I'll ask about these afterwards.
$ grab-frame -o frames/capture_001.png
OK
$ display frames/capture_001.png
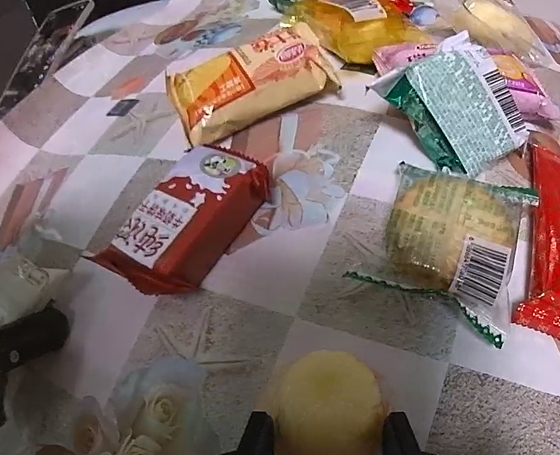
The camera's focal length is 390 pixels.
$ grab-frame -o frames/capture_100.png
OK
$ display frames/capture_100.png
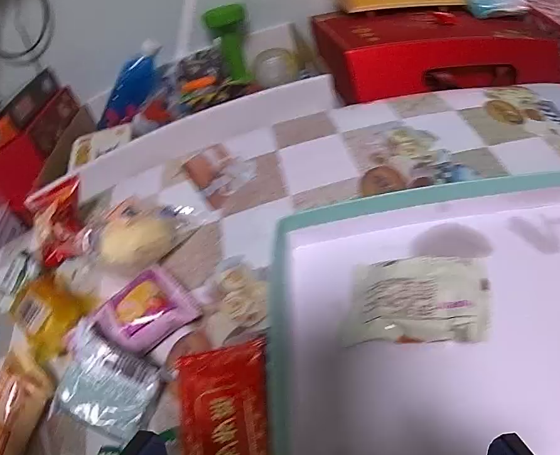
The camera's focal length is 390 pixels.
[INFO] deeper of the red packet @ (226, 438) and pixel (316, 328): pixel (316, 328)
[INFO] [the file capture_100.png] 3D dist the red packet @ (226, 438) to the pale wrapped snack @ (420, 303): 13.3cm
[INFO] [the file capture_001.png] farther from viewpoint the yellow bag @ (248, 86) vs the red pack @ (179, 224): the yellow bag
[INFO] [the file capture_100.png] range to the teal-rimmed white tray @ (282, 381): 19.6cm
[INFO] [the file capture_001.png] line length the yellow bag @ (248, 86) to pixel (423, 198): 11.5cm
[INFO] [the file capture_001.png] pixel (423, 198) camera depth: 14.6cm
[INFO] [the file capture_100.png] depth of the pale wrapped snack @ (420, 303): 20.2cm
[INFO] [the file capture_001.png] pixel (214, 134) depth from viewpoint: 20.8cm
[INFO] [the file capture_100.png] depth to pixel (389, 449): 16.7cm
